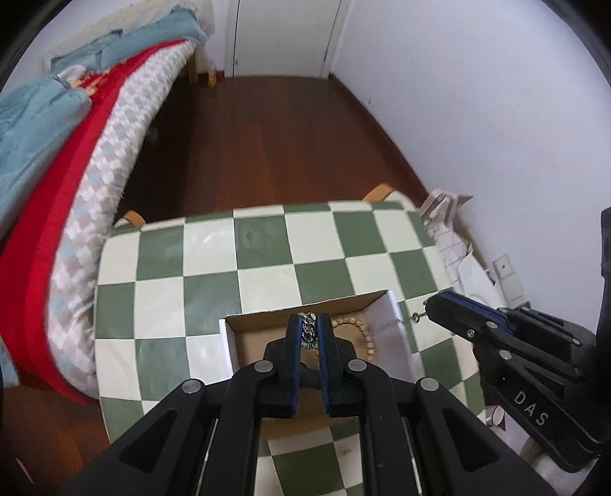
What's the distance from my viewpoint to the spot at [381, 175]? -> 1170 mm
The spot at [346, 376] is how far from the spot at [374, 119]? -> 1641 mm
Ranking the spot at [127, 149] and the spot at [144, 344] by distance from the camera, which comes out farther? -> the spot at [127, 149]
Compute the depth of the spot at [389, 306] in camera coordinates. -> 248 mm
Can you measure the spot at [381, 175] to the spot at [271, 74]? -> 1459 mm
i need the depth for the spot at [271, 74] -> 1600 mm
